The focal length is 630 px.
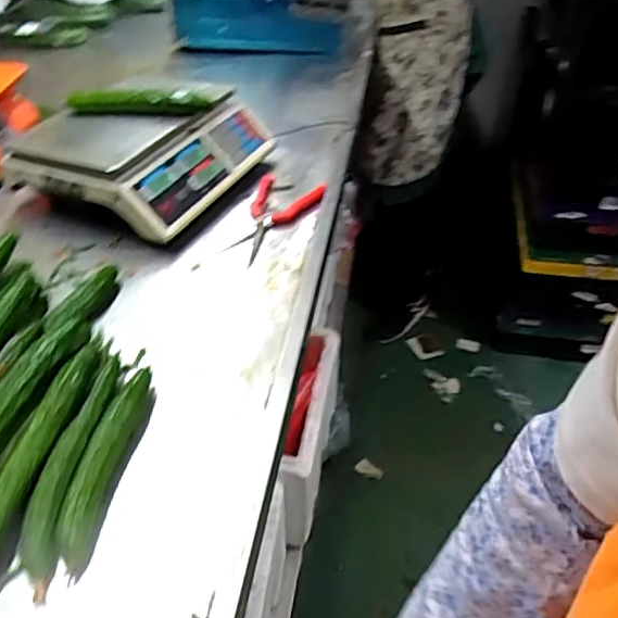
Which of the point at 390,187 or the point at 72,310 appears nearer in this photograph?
the point at 72,310

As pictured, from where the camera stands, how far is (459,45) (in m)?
1.443

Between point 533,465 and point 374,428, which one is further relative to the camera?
point 374,428

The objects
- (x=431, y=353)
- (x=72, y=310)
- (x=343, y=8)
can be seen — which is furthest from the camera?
(x=431, y=353)

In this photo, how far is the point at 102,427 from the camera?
0.617 m

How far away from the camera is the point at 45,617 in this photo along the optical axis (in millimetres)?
504

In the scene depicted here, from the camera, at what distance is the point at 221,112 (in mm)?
1029

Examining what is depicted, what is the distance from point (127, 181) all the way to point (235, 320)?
9.86 inches

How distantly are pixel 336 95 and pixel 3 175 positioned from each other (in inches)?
29.48

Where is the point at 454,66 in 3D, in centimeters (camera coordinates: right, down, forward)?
(33.9, -56.7, 147.6)

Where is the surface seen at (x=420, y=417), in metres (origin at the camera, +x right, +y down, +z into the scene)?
(0.296, 0.288, 1.703)

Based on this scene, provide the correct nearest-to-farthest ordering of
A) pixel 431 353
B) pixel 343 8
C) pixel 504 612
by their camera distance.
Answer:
pixel 504 612, pixel 343 8, pixel 431 353

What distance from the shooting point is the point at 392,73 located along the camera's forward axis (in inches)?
57.92

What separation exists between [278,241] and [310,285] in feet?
0.459

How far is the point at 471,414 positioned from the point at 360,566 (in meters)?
0.533

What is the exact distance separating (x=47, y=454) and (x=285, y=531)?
0.700 m

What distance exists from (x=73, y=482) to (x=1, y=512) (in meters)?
0.062

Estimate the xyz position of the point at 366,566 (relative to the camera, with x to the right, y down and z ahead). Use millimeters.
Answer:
(123, 556, 1384)

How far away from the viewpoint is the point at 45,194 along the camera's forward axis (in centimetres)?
93.5

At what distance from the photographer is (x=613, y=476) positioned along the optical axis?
1.090 ft

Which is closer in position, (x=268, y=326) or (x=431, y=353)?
(x=268, y=326)

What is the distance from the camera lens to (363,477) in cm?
157.3

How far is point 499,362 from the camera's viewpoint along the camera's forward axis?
1795 mm
